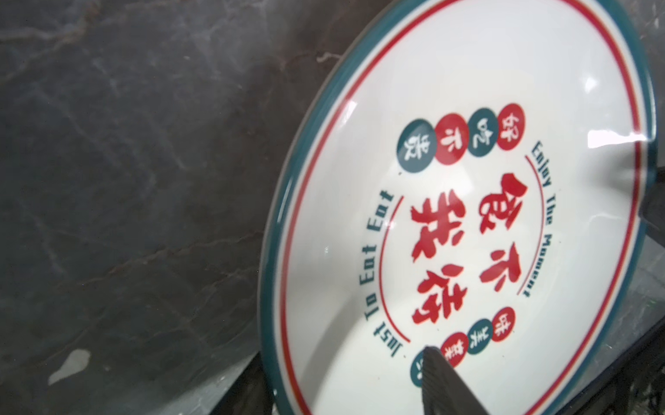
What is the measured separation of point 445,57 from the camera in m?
0.093

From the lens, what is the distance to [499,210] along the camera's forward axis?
0.415 ft

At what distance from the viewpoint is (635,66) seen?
11.6 centimetres

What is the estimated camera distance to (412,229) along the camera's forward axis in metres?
0.112

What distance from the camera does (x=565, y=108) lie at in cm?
12.0

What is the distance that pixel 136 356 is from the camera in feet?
0.311

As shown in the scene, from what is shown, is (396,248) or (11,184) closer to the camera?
(11,184)

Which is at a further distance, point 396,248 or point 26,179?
point 396,248

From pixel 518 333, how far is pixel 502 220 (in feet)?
0.203

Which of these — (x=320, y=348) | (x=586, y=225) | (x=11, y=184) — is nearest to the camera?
(x=11, y=184)

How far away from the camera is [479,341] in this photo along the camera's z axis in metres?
0.140

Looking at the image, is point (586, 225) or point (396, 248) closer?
point (396, 248)

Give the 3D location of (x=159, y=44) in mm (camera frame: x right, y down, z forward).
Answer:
(-45, -40, 77)

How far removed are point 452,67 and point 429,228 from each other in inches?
2.21

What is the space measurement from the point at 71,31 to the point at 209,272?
68 millimetres

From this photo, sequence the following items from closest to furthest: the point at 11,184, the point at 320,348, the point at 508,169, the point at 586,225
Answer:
the point at 11,184 < the point at 320,348 < the point at 508,169 < the point at 586,225

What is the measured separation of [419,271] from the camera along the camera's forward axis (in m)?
0.118

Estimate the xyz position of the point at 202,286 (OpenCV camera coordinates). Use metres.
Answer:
(-0.041, 0.023, 0.097)

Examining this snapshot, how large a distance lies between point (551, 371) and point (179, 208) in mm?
199

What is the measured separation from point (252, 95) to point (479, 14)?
7.7cm

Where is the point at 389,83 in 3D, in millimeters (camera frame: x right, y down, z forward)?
(18, -36, 89)

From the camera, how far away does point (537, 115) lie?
11.7 centimetres
